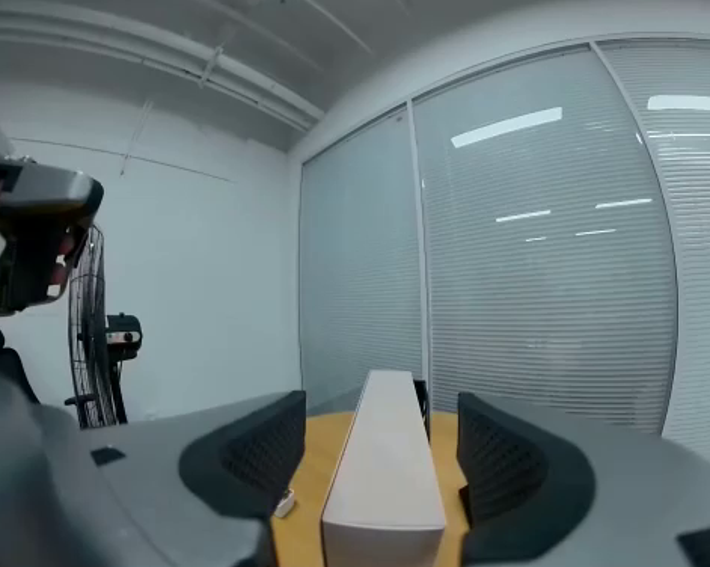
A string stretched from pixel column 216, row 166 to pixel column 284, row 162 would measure 67 centimeters.
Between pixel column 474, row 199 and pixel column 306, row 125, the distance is 166 centimeters.
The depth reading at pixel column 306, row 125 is 178 centimeters.
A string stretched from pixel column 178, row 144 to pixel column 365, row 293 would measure 183 centimeters.
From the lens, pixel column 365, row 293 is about 136 centimeters away.
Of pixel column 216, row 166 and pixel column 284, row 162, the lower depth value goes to pixel column 216, row 166.
